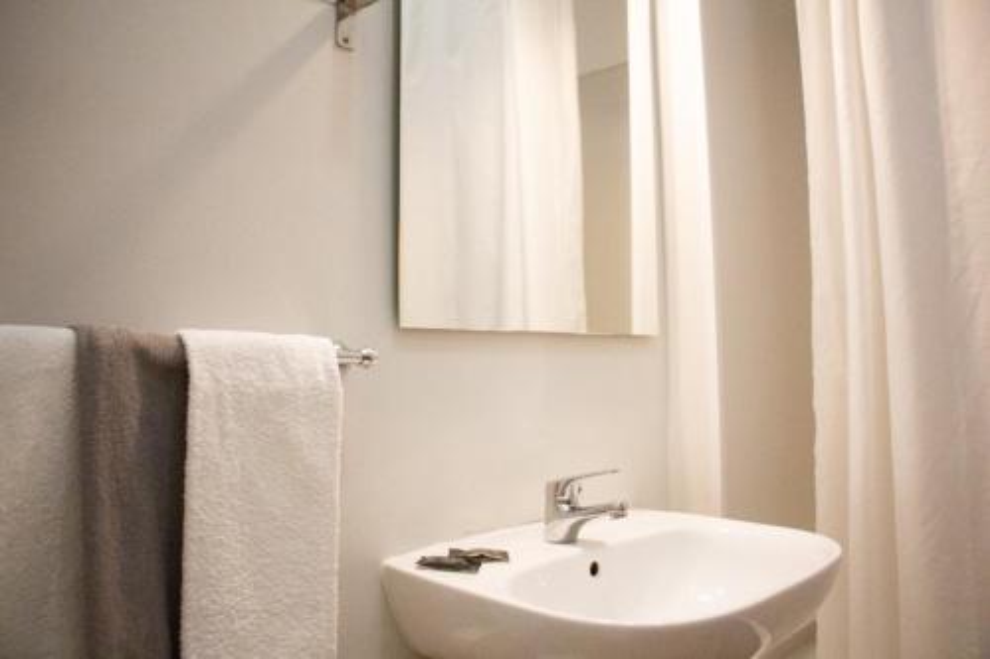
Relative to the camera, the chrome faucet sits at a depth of 120.5 centimeters.
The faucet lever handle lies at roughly 122.4 centimeters from the camera.
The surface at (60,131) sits 87.3 centimeters from the camera.
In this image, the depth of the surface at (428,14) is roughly 114.6 centimeters.
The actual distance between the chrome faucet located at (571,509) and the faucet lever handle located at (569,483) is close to 3.8 centimeters.
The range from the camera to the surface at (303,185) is 102.7 centimeters.
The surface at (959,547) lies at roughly 131.7 centimeters from the camera.
